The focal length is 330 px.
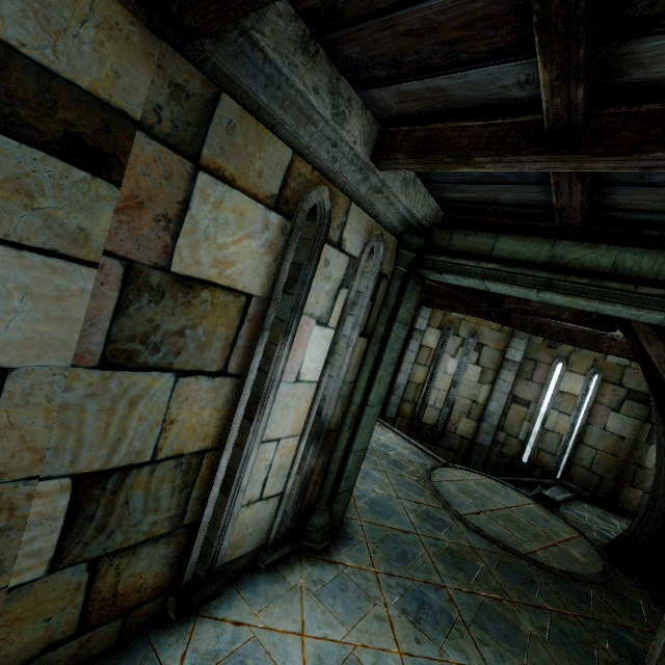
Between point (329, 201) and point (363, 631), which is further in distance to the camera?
point (363, 631)

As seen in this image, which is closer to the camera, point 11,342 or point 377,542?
point 11,342

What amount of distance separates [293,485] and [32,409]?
268 cm

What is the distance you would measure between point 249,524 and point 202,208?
2894 millimetres

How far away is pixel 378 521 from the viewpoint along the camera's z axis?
16.7 ft

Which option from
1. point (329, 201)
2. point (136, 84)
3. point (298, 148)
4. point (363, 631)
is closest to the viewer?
point (136, 84)

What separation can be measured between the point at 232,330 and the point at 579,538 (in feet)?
27.3

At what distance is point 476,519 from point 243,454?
530 centimetres

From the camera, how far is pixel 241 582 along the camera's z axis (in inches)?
129

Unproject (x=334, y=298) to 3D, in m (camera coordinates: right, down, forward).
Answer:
(0.02, -0.33, 3.23)

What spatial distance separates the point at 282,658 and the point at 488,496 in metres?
6.18

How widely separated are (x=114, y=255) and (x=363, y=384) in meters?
2.90

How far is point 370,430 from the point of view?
4418 mm

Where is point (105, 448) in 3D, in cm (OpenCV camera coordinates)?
(-136, 69, 199)

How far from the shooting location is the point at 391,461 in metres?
7.54

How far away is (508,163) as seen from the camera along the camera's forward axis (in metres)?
2.20

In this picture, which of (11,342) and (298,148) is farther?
(298,148)

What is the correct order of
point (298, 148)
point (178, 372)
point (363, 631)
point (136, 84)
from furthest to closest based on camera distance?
point (363, 631) → point (298, 148) → point (178, 372) → point (136, 84)

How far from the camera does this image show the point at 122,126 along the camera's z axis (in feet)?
5.31

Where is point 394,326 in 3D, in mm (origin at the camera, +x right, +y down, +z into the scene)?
(768, -71, 4133)

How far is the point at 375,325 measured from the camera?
3947 mm

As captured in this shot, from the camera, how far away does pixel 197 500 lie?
266cm

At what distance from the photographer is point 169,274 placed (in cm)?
199
